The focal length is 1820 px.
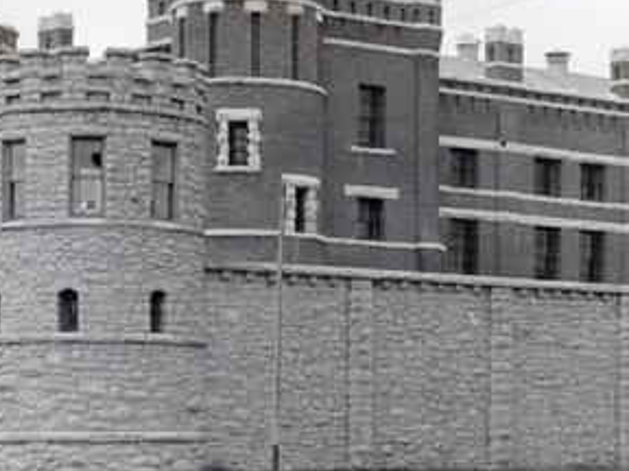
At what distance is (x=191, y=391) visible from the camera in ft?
113

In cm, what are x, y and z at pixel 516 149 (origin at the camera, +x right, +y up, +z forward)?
(575, 245, 5182)

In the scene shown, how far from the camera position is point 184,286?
3469cm

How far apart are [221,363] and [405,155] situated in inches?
541

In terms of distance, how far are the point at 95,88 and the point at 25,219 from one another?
9.17 ft

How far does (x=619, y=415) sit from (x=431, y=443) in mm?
5697

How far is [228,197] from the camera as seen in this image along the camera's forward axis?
1734 inches

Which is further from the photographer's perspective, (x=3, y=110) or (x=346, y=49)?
(x=346, y=49)

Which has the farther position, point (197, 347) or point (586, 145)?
point (586, 145)

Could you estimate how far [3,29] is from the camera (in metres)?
54.0

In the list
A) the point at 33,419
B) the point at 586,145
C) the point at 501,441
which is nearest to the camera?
the point at 33,419

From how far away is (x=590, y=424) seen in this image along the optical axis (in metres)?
42.0

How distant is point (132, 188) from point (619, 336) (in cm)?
1407

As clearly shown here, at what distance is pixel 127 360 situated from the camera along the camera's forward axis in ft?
110

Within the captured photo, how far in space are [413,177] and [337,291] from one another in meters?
10.8

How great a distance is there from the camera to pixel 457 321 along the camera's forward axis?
3978cm

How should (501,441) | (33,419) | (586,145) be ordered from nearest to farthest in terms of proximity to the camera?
(33,419) → (501,441) → (586,145)

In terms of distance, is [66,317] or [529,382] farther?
[529,382]

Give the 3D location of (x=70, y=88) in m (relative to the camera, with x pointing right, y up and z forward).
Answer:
(-4.58, 2.77, 34.19)

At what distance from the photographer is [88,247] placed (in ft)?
111

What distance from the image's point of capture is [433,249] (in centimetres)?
4790

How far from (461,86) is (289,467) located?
1698 centimetres

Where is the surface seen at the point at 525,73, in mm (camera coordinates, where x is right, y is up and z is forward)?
(6314, 4874, 54592)
